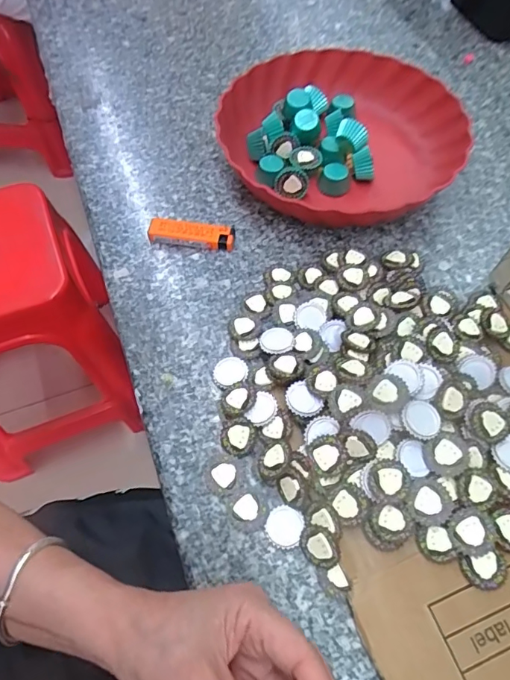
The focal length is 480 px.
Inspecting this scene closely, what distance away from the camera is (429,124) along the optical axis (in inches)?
20.05

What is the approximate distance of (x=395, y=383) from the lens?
1.114 feet

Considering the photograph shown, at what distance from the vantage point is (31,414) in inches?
45.39

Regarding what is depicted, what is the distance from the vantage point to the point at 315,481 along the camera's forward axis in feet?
1.066

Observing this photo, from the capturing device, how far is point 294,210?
1.402 ft

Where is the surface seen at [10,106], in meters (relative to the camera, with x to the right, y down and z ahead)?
(-0.886, -0.843, 1.736)

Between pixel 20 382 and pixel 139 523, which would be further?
pixel 20 382

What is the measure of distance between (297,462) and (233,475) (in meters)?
0.050

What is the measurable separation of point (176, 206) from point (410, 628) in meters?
0.405

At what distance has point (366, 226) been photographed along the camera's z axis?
46.2cm

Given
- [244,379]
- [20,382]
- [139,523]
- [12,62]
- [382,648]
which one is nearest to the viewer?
[382,648]

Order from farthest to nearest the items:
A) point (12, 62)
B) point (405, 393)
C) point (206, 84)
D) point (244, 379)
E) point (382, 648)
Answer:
point (12, 62) → point (206, 84) → point (244, 379) → point (405, 393) → point (382, 648)

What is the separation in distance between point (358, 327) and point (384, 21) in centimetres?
50.2

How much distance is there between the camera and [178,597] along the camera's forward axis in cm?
26.7

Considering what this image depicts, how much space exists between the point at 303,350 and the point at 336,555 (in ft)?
0.494

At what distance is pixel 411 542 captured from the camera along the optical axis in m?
0.312

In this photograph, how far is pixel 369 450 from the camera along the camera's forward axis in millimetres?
324

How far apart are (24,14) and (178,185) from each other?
0.943 metres

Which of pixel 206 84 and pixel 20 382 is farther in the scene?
pixel 20 382

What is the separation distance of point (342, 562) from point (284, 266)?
25.1cm

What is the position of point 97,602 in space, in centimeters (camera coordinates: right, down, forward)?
(-8.7, 14.5, 26.5)

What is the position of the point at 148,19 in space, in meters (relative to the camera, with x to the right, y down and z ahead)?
(-0.145, -0.434, 0.648)

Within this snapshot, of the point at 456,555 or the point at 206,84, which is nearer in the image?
the point at 456,555
